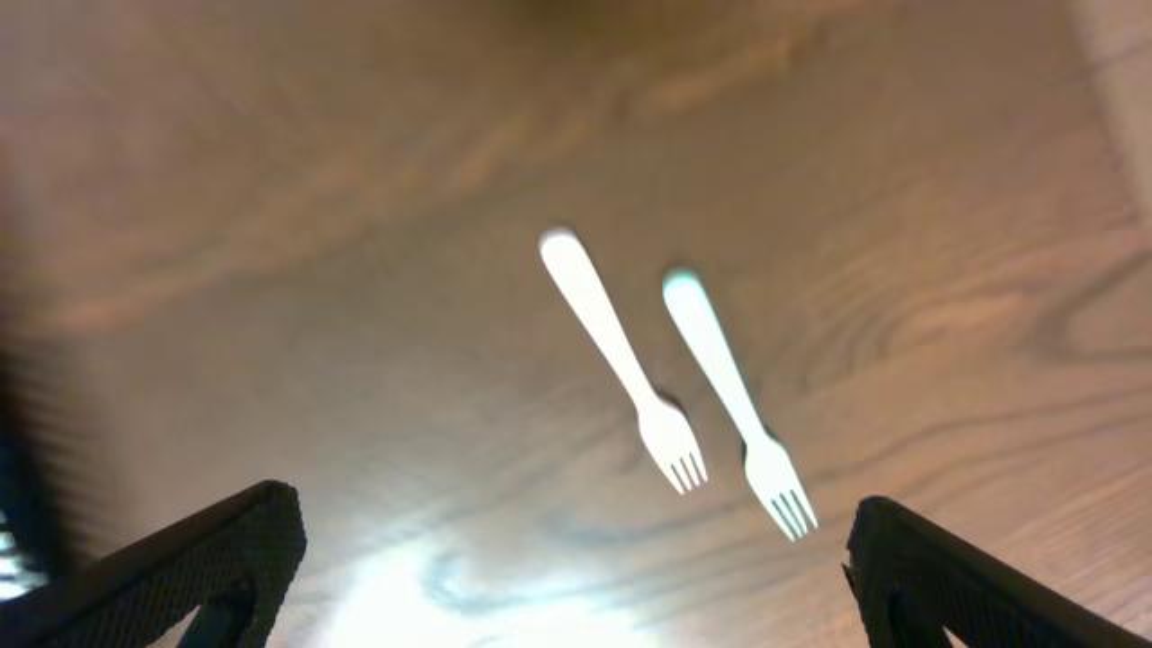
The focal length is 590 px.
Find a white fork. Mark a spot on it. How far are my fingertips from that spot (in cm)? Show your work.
Where the fingertips would meet: pixel (569, 536), depth ≈ 9.5 cm
White fork: pixel (666, 432), depth ≈ 33.1 cm
Ahead = object depth - fingertip depth = 33.1 - 9.5 = 23.6 cm
Right of the fingertips ≈ 5.5 cm
Down from the fingertips ≈ 2.8 cm
Straight-line distance = √(ahead² + right² + down²) = √(23.6² + 5.5² + 2.8²) = 24.4 cm
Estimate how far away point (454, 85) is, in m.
0.318
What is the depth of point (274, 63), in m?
0.310
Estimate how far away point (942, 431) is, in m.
0.347
